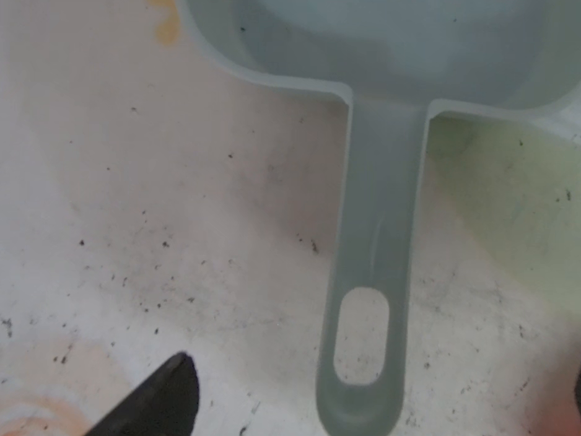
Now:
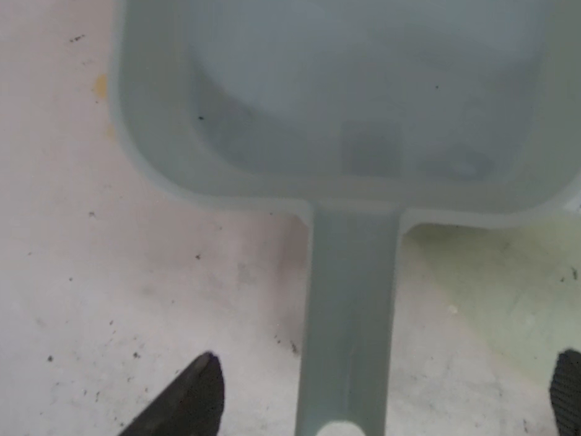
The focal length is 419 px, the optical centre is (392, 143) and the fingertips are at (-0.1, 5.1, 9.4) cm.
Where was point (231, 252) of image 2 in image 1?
[261, 154]
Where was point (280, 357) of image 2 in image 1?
[301, 254]
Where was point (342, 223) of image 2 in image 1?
[378, 107]
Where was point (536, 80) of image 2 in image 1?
[539, 21]
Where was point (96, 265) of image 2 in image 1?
[133, 157]
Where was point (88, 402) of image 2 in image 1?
[115, 287]
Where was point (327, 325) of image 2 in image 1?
[357, 204]
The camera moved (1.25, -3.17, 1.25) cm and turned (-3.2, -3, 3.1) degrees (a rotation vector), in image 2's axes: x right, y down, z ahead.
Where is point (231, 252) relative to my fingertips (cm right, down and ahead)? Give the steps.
Match in image 1: (261, 154)
Lens distortion: small
With the camera's turn undone = (261, 154) rotated by (3.2, 3, -3.1) degrees = (285, 137)
Parallax in y = 137 − 252 = -115 px
Pixels from centre = 137 − 143 = -6 px
Depth = (focal length × move down − pixels from centre × move ahead) ÷ parallax = (419 × (-3.17) − (-6) × 1.25) ÷ (-115) = (-1328.23 − (-7.5)) ÷ (-115) = -1320.73 ÷ (-115) = 11.5 cm
Right of the camera ≈ -4.4 cm
Down from the camera ≈ 2.8 cm
From the fingertips = (right, down, depth) − fingertips = (-4.4, 2.8, 11.5) − (-0.1, 5.1, 9.4) = (-4.3, -2.3, 2.1) cm
Would closing now pinch that exact spot? no
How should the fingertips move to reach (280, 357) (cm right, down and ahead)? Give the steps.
Match in image 1: (301, 254)
Lens distortion: small
With the camera's turn undone = (301, 254) rotated by (3.2, 3, -3.1) degrees = (330, 232)
Parallax in y = 232 − 357 = -125 px
Pixels from centre = 232 − 143 = 89 px
Depth = (focal length × move down − pixels from centre × move ahead) ÷ parallax = (419 × (-3.17) − 89 × 1.25) ÷ (-125) = (-1328.23 − 111.25) ÷ (-125) = -1439.48 ÷ (-125) = 11.5 cm
Right of the camera ≈ -3.1 cm
Down from the camera ≈ 5.5 cm
From the fingertips = (right, down, depth) − fingertips = (-3.1, 5.5, 11.5) − (-0.1, 5.1, 9.4) = (-3.0, 0.4, 2.1) cm
Would closing now pinch that exact spot? no
